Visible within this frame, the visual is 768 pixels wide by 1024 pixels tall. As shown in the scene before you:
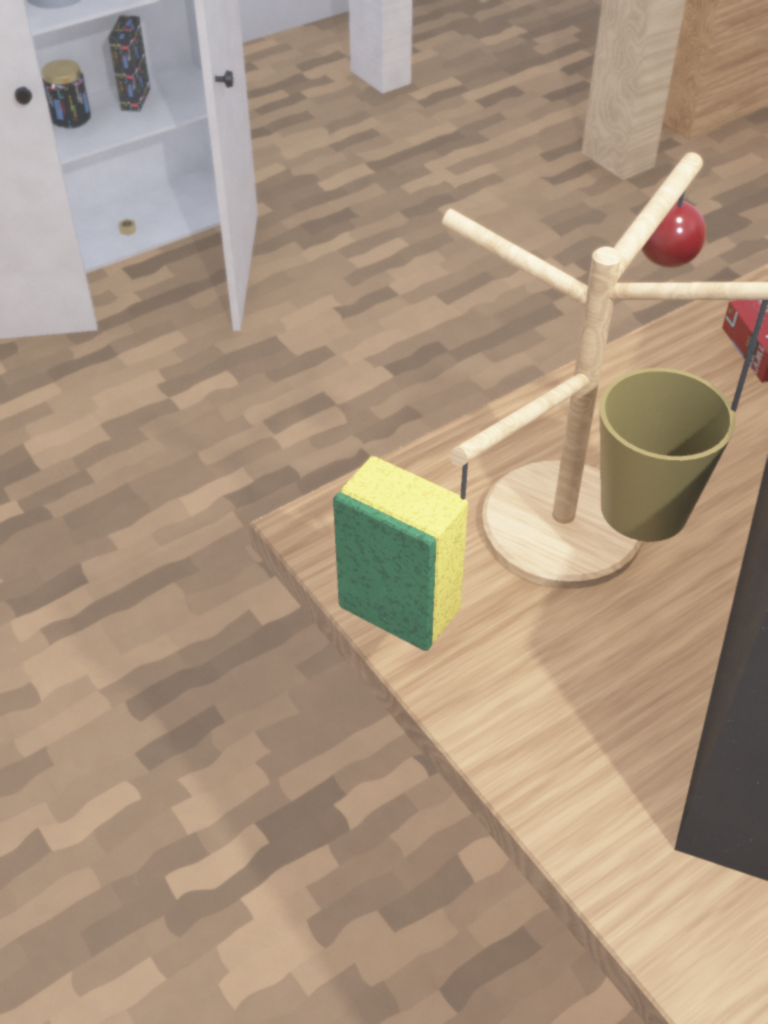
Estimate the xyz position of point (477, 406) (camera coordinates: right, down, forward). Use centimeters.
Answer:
(16.8, -19.0, 216.0)

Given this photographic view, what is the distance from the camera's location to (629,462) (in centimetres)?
67.2

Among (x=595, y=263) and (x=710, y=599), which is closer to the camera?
(x=595, y=263)

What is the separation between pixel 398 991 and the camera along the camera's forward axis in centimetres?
146.2

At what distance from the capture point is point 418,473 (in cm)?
86.7

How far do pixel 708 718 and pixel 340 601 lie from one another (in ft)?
0.737

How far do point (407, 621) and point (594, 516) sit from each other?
0.732 feet

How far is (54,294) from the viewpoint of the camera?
2.224 metres

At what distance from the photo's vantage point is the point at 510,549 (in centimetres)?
80.0

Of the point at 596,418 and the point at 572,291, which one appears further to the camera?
the point at 596,418

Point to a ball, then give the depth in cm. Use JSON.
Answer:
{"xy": [676, 238], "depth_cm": 75.4}

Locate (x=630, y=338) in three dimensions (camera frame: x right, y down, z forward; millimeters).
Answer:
(199, -140, 968)

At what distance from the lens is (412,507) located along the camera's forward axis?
0.607 m

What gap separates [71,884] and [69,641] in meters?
0.392

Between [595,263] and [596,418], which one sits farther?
[596,418]

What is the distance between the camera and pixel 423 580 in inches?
24.20

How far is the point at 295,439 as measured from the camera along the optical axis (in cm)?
210.3

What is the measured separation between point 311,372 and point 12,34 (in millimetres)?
746
